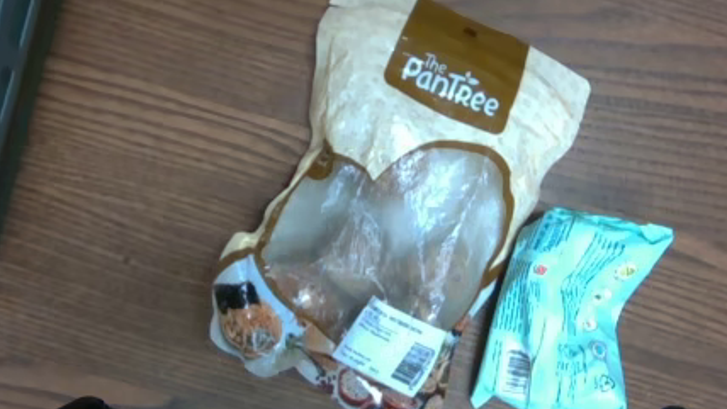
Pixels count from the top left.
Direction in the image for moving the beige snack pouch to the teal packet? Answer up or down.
down
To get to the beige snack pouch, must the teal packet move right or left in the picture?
left
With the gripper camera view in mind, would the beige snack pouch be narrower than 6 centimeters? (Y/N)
N
